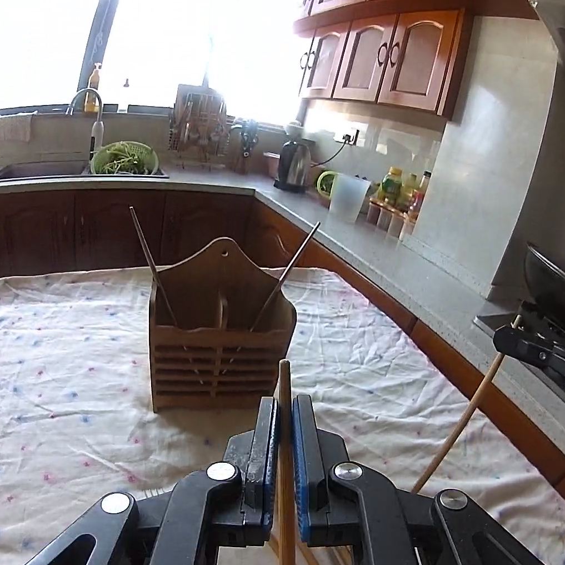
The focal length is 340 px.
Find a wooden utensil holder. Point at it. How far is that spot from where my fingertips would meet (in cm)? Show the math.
Where the fingertips would meet: pixel (280, 408), depth ≈ 13.1 cm
Wooden utensil holder: pixel (220, 338), depth ≈ 33.4 cm
Ahead = object depth − fingertip depth = 33.4 − 13.1 = 20.3 cm
Right of the fingertips ≈ -5.9 cm
Down from the fingertips ≈ -1.6 cm
Distance = √(ahead² + right² + down²) = √(20.3² + (-5.9)² + (-1.6)²) = 21.2 cm
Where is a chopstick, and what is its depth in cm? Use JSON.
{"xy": [285, 510], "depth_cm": 10.9}
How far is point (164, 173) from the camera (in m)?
1.29
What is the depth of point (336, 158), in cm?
170.3
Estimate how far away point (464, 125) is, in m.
0.81
